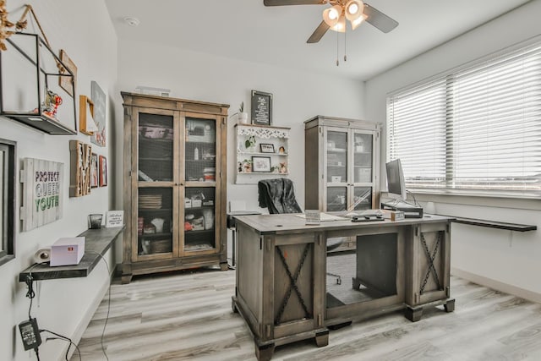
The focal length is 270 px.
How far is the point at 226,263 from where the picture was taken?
3367 millimetres

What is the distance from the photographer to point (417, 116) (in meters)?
3.78

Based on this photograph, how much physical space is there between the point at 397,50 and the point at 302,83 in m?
1.40

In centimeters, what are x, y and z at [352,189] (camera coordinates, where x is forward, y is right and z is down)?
(413, 127, 14)

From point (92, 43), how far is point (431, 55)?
3.89 metres

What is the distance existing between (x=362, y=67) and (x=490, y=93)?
1761mm

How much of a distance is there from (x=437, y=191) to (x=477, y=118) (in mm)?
947

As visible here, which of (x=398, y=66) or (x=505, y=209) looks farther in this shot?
(x=398, y=66)

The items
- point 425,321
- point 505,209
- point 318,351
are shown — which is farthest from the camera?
point 505,209

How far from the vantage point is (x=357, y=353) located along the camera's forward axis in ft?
5.69

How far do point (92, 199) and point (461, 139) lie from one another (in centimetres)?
394

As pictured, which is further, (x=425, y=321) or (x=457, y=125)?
(x=457, y=125)

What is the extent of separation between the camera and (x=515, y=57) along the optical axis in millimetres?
2701

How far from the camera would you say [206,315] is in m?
2.20

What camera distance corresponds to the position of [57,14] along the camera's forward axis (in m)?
1.48

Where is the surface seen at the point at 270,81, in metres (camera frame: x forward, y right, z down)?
(4.05, -0.01, -1.51)

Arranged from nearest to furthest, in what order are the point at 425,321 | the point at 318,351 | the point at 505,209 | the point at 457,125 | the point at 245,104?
the point at 318,351 < the point at 425,321 < the point at 505,209 < the point at 457,125 < the point at 245,104

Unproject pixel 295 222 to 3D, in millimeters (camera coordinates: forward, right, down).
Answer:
(1988, 186, 316)

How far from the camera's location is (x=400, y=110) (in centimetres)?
407

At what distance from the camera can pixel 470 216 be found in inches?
120

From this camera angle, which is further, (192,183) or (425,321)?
(192,183)

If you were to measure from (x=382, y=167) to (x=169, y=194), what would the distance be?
3.33m

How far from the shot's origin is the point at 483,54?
2969 millimetres
